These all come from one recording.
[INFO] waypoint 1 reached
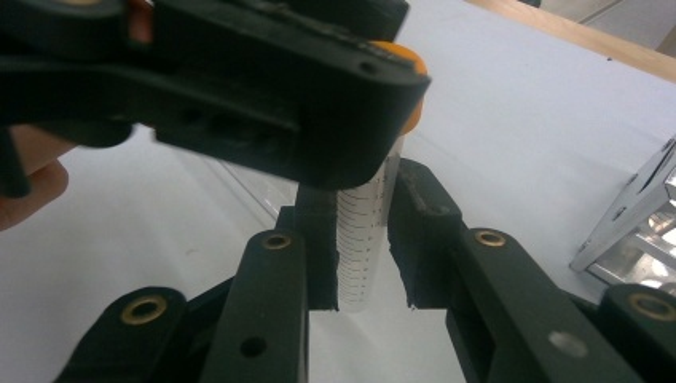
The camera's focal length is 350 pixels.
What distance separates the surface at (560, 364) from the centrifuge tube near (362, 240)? ~5.8 centimeters
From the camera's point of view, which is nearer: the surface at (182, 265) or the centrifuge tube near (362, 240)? the centrifuge tube near (362, 240)
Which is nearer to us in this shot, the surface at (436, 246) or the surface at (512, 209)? the surface at (436, 246)
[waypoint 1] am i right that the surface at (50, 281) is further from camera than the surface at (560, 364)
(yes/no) yes
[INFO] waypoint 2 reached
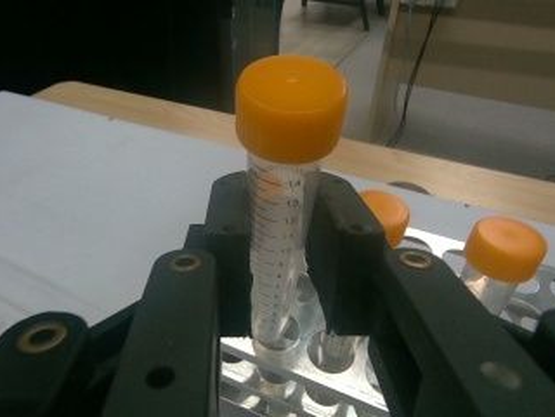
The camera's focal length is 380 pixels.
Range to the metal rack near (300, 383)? ~14.9 centimeters
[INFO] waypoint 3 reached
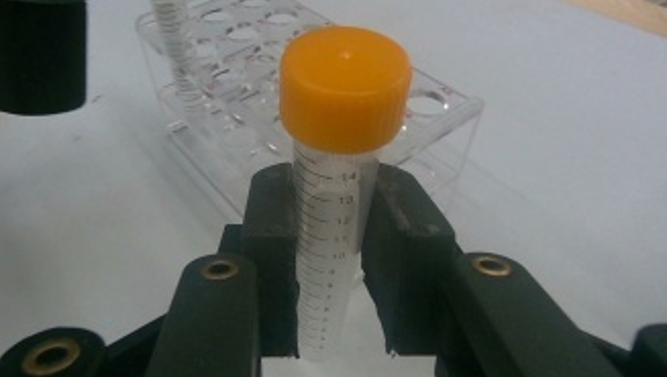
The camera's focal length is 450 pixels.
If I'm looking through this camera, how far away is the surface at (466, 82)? ~31.5 centimeters
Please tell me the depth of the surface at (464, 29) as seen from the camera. ~36.4 centimeters
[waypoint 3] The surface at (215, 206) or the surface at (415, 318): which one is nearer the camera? the surface at (415, 318)
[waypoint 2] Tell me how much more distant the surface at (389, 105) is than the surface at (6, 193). ~119.3 centimeters
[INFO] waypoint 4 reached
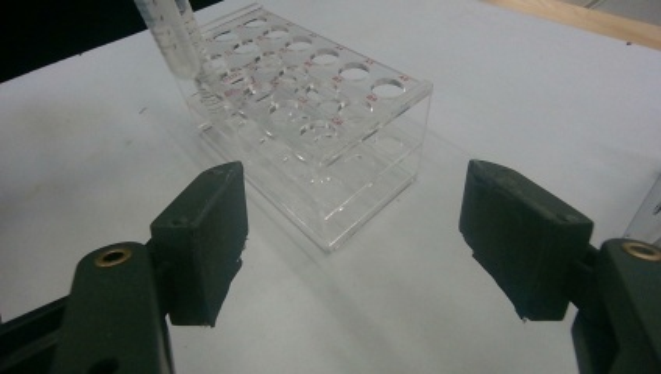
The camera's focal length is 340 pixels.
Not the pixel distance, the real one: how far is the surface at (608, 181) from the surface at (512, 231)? ~18.8 centimeters
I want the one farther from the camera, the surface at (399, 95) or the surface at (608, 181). the surface at (608, 181)
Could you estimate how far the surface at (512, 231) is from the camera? ~8.0 centimeters
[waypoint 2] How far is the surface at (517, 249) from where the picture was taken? ~12.0 centimeters
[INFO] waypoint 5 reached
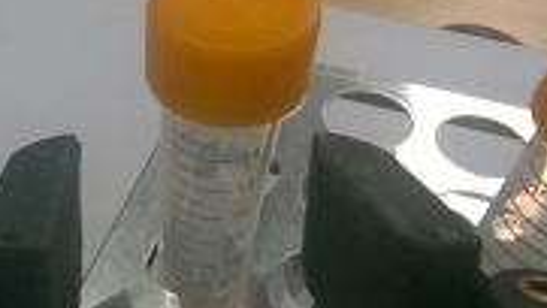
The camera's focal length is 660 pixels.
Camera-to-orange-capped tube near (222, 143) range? ~7.5 centimeters
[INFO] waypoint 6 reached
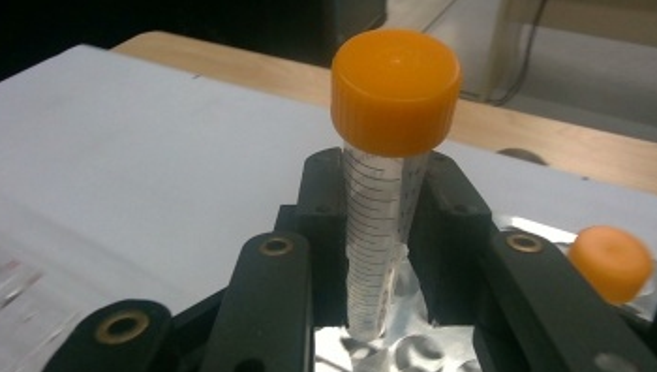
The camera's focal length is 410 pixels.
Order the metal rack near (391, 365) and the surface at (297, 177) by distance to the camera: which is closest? the metal rack near (391, 365)
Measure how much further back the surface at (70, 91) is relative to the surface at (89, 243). ~15.9 centimeters
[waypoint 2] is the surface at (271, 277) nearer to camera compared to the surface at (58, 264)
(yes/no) yes
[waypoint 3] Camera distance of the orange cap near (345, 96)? ~6.1 centimeters
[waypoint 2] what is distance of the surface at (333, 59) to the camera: ~263.5 centimeters
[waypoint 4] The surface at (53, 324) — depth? ~6.1 centimeters
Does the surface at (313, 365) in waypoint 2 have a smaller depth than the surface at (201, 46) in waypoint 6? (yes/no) yes
